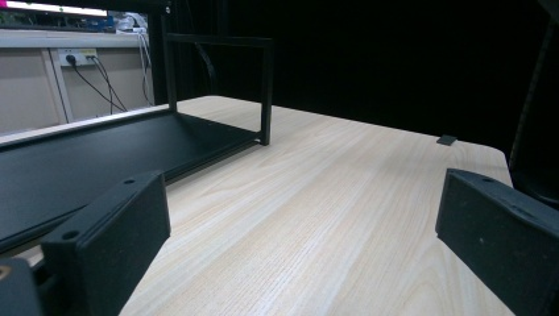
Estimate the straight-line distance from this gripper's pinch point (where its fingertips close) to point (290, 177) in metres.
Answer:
0.189

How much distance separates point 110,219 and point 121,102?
184.0 cm

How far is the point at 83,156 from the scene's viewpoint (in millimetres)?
311

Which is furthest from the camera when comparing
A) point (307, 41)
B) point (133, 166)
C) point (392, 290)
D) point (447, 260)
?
point (307, 41)

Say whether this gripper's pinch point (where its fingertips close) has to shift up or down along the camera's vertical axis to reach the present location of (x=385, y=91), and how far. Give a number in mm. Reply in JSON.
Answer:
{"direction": "up", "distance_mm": 251}

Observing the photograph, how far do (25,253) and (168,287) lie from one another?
105 millimetres

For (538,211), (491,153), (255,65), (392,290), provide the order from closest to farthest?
(538,211) < (392,290) < (491,153) < (255,65)

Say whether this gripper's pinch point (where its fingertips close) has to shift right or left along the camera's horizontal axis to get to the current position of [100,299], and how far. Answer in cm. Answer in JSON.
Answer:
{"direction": "left", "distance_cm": 4.8}

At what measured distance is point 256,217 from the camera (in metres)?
0.234

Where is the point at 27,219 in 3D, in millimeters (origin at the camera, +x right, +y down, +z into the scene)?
(-187, 45, 210)

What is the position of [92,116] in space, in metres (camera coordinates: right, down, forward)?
(-1.017, -0.228, 1.550)

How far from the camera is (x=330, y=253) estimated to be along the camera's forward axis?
0.199 m

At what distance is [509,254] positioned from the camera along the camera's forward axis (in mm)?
72

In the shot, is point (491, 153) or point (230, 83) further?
point (230, 83)

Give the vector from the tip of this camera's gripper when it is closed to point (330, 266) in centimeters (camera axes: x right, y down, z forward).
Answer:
(2.4, 6.4, 7.5)

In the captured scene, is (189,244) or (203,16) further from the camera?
(203,16)

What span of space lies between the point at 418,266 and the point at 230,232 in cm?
13.4

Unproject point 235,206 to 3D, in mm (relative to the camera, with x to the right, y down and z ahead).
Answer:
(-38, 41, 248)

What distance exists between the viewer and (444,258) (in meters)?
0.200

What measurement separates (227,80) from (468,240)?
4.652 ft

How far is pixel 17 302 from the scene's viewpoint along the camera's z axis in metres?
0.047

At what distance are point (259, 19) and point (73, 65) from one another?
962 mm

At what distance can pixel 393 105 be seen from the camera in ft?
3.406

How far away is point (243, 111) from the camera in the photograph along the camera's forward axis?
1.714ft

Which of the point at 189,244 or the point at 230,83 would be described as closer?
the point at 189,244

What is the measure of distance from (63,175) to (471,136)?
3.498 feet

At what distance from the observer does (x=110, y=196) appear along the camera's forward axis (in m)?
0.072
